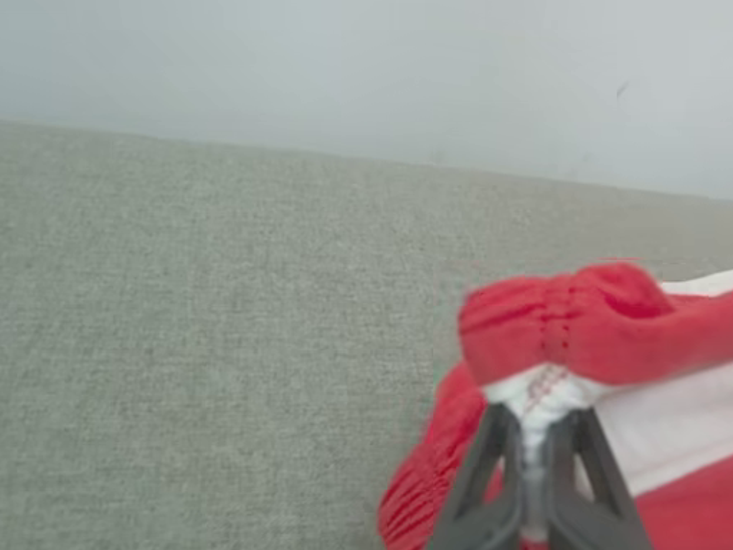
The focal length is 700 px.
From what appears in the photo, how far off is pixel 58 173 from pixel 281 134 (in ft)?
0.704

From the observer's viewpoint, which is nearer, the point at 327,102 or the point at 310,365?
the point at 310,365

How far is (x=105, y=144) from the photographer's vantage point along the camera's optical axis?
0.309m

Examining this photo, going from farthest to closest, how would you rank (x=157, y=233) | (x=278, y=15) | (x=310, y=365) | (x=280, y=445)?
(x=278, y=15)
(x=157, y=233)
(x=310, y=365)
(x=280, y=445)

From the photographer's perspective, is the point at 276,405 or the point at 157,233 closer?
the point at 276,405

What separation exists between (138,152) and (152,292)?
97 millimetres

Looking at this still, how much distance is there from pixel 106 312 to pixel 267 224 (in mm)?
72

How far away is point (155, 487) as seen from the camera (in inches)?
6.57

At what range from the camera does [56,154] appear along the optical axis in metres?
0.292

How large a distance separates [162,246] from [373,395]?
9.3cm

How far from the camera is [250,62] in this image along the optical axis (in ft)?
1.498

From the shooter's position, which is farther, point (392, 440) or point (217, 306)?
point (217, 306)

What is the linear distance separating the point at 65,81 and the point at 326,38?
0.489 feet

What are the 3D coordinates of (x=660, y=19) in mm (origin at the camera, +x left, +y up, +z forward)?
(-191, 169, 451)

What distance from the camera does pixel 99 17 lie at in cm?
43.9

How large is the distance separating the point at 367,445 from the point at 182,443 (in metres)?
0.045

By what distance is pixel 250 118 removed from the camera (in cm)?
47.3

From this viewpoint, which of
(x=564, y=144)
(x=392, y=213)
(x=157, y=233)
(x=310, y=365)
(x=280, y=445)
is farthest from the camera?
(x=564, y=144)

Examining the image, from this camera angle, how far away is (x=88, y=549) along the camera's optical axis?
6.04 inches

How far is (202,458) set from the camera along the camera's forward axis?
0.573 ft

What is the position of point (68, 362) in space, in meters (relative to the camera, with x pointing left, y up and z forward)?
(0.076, -0.024, 0.197)

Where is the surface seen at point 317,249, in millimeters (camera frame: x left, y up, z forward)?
(16, 8, 257)

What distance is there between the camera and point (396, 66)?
1.515 ft
